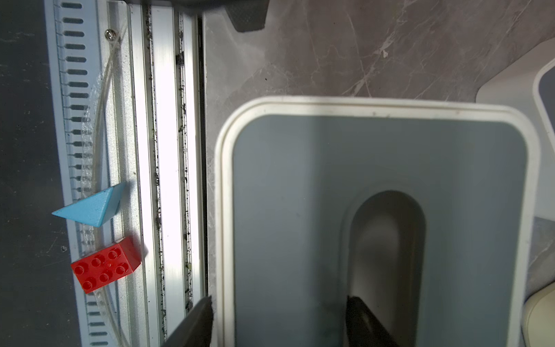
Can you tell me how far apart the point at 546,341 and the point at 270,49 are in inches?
18.40

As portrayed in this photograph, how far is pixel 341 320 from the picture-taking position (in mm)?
86

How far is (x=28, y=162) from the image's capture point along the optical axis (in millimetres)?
232

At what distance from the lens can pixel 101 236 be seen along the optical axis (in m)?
0.247

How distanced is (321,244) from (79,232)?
278mm

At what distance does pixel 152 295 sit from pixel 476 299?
29.2 cm

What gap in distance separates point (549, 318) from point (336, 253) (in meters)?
0.399

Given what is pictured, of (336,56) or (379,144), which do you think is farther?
(336,56)

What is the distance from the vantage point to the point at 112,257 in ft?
0.749

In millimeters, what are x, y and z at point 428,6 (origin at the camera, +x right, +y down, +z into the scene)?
(171, -175, 262)

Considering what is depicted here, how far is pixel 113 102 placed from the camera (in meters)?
0.237

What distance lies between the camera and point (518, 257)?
91mm

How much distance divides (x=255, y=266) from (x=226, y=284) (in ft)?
0.038

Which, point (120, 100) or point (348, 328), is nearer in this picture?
point (348, 328)

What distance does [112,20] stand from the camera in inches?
9.08

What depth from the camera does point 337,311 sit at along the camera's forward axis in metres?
0.085

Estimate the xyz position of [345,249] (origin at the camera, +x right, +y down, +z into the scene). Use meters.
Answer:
(0.025, 0.026, 0.084)

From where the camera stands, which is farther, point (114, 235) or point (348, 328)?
point (114, 235)

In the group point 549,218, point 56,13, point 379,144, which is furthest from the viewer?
point 549,218

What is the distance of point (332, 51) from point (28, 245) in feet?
1.218

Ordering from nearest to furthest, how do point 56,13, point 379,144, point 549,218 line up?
point 379,144
point 56,13
point 549,218

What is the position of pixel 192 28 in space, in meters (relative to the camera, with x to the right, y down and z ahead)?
(-0.087, -0.139, 0.242)

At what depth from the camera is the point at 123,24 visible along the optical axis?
23.3 cm
